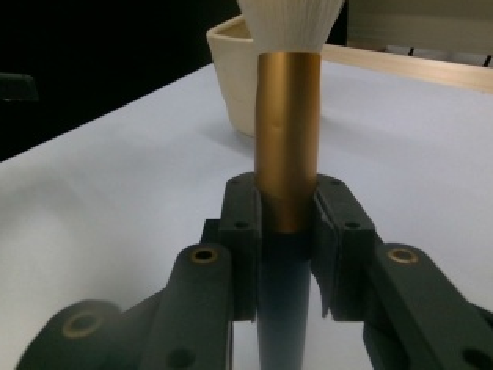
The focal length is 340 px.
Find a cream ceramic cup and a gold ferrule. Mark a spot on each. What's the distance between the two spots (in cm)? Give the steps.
Cream ceramic cup: at (234, 52), depth: about 29.4 cm
Gold ferrule: at (288, 69), depth: about 7.2 cm
Difference in the image plane: about 9.1 cm
Depth difference = 29.4 - 7.2 = 22.2 cm
Straight-line distance = sqrt(difference in the image plane^2 + depth difference^2) = sqrt(9.1^2 + 22.2^2) = 24.0 cm
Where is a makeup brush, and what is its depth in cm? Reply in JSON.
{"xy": [291, 19], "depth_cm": 7.0}
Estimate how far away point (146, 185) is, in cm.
33.9
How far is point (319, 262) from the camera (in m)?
0.079
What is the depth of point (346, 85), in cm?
41.4
